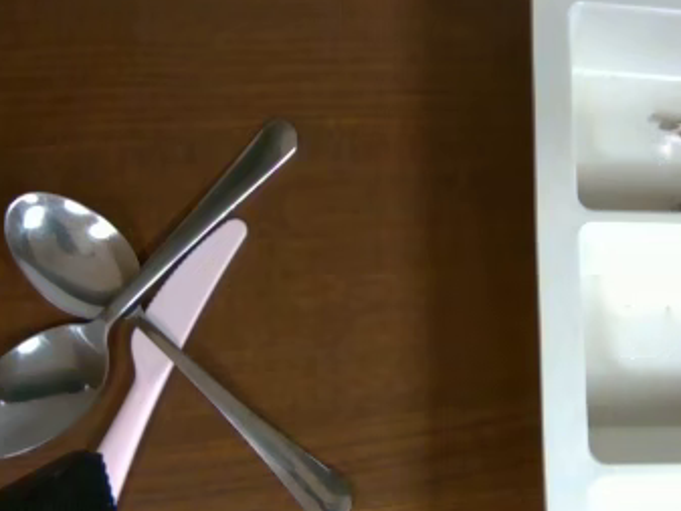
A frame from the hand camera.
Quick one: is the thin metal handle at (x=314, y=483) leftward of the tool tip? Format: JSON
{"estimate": true}

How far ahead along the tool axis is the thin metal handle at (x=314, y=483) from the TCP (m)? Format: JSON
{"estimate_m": 0.140}

